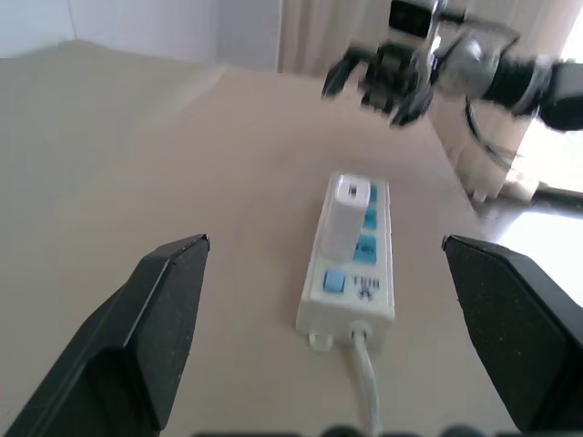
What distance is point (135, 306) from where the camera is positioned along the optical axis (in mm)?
64

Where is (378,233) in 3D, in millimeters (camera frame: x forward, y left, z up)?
(270, -65, -10)

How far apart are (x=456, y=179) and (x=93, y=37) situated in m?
0.816

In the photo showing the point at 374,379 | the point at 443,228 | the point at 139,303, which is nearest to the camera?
the point at 139,303

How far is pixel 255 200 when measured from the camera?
0.352 m

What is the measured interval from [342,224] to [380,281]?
0.145ft

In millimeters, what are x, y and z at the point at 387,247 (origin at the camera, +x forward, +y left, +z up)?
(260, -69, -20)

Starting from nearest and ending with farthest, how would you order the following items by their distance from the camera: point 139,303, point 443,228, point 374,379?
point 139,303 → point 374,379 → point 443,228

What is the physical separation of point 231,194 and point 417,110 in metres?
0.213

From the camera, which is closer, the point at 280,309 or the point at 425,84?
the point at 280,309

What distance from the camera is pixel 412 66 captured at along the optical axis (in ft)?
1.162

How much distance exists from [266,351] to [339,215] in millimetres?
97

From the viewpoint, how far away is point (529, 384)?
0.068m

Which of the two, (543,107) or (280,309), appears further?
(543,107)

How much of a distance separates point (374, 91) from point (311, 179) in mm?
115

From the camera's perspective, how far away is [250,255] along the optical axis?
289mm

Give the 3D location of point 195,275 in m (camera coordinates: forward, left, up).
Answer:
(0.090, 0.024, -0.014)

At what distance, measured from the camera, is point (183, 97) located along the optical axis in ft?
1.798

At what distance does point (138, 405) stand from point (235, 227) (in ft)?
0.831

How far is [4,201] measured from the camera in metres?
0.307

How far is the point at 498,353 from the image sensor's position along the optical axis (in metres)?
0.077

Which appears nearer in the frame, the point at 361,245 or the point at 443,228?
the point at 361,245

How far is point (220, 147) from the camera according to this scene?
43.4 centimetres
